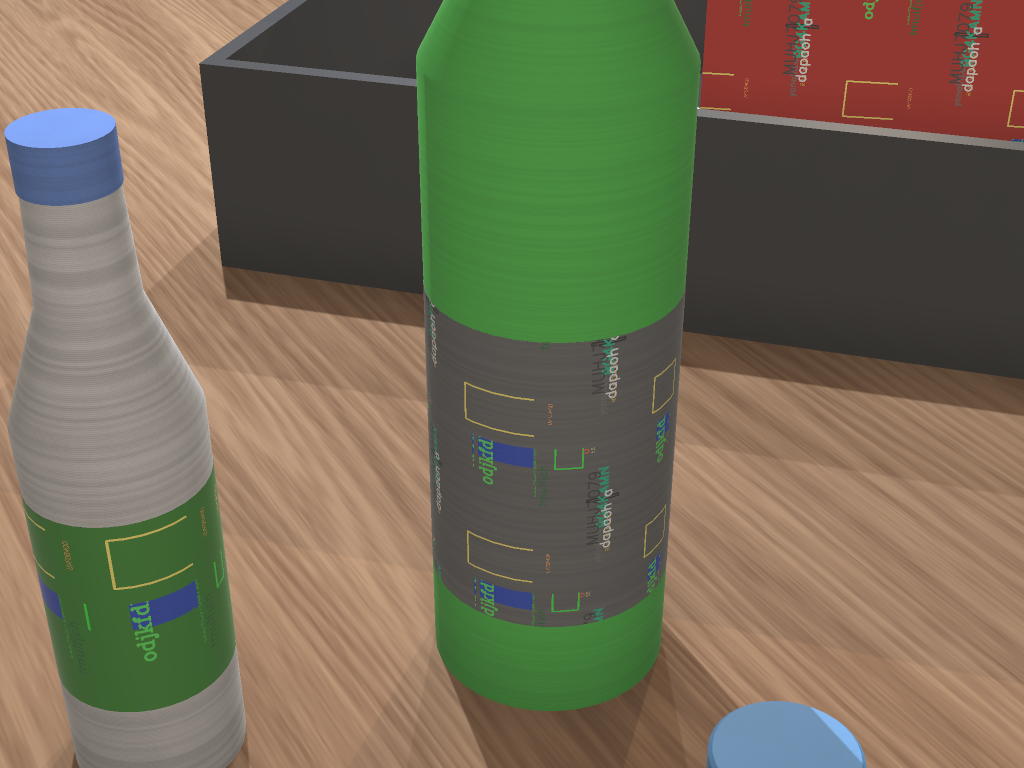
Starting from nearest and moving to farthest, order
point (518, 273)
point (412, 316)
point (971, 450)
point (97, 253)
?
point (97, 253) < point (518, 273) < point (971, 450) < point (412, 316)

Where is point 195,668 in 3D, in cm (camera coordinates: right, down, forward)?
(-10.4, 9.4, 48.9)

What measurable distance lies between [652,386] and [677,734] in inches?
5.27

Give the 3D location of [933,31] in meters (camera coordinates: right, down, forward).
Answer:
(0.273, -0.228, 0.964)

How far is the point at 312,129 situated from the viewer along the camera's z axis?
2.590ft

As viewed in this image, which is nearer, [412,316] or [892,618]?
[892,618]

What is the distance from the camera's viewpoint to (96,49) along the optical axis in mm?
1174

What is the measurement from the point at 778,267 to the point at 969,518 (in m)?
0.17

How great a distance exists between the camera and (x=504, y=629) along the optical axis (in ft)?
1.73

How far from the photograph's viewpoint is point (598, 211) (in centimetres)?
44.2

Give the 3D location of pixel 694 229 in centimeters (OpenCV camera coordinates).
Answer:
(9.3, -7.8, 75.5)

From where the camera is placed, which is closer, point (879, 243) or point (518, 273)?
point (518, 273)

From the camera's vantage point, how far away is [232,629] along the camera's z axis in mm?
509

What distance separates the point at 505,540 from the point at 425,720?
0.08 meters

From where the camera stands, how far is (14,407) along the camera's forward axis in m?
0.45

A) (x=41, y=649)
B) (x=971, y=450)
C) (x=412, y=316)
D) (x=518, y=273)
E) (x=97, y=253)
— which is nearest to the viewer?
(x=97, y=253)

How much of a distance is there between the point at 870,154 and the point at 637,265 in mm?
293

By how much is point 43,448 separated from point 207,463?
52mm

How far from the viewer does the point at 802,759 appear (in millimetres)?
478

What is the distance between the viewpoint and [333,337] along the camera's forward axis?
78.1cm

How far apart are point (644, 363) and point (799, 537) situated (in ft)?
0.62

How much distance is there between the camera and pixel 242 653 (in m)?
0.57
